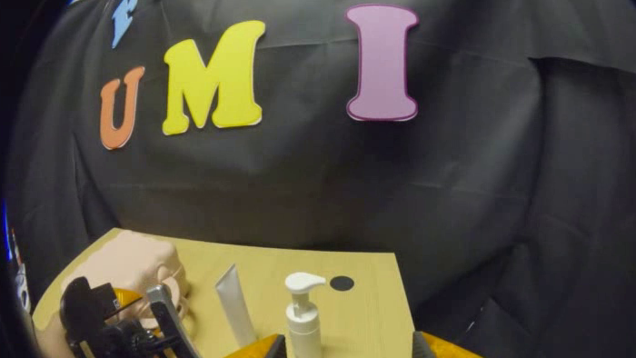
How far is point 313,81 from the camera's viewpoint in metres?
0.617

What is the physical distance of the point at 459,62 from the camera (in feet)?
1.927

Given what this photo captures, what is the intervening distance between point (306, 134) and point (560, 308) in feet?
2.722

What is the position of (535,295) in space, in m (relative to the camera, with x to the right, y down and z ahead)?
(0.606, 0.358, 0.566)

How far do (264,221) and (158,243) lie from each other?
0.301 meters

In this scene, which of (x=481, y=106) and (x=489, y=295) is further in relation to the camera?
(x=489, y=295)

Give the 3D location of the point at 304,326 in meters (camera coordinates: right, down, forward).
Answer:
(-0.022, 0.213, 0.322)

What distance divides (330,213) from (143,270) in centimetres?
46.5

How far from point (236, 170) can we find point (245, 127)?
4.85 inches

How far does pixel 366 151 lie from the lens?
65.3 centimetres

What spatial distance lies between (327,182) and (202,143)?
35.9cm

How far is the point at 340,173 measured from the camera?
2.225ft

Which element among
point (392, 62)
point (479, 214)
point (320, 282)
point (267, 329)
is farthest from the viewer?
point (479, 214)

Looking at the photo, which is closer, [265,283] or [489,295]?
[265,283]

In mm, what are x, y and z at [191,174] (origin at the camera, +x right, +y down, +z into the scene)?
(-358, -24, 754)

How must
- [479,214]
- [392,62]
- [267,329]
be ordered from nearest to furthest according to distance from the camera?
[267,329] < [392,62] < [479,214]

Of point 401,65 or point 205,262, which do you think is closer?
point 401,65

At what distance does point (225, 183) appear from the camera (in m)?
0.728

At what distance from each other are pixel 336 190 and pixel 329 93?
26.3 centimetres

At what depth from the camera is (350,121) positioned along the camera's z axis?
2.062ft

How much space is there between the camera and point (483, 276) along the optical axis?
0.709m

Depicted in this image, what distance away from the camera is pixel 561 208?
0.532m

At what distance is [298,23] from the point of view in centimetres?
59.9
